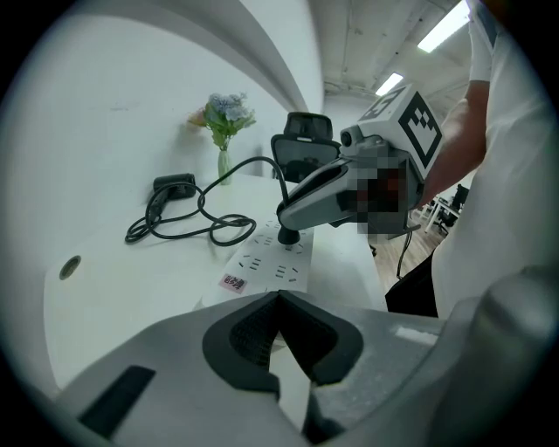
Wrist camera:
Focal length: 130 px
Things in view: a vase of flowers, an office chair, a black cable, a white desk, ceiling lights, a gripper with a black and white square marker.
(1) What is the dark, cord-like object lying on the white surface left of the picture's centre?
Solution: A black cable
(2) Depth-wise, point (306, 114) or point (355, 226): which comes first?
Solution: Point (355, 226) is closer to the camera.
(3) Is point (181, 248) at a shallower depth than point (359, 124)?
Solution: no
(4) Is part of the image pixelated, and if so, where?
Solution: Yes, on the gripper at the right
(5) Looking at this photo, what's the depth of the point at pixel (256, 264)?
Solution: Roughly 14.4 cm from the viewpoint.
(6) Is point (320, 314) further back in the scene than point (392, 259)?
Solution: no
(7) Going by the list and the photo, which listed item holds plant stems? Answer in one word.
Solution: Vase
